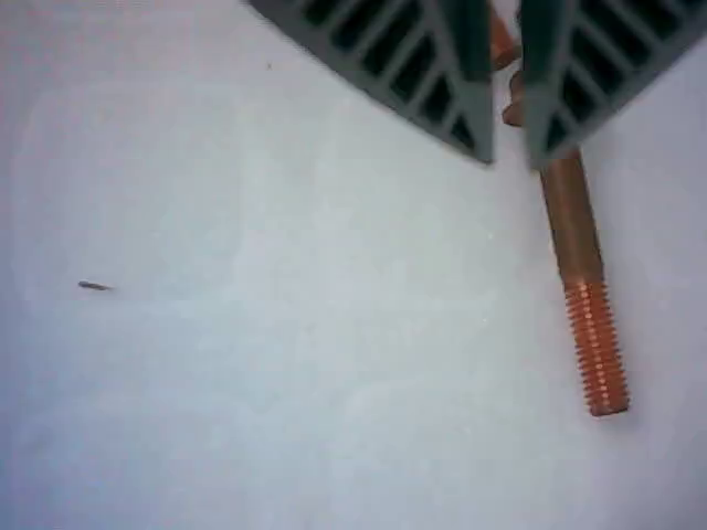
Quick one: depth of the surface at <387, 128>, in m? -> 0.235 m
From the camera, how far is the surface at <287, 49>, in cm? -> 23.2 cm
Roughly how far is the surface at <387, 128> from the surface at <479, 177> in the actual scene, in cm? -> 5.0 cm
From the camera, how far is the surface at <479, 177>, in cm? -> 23.8 cm
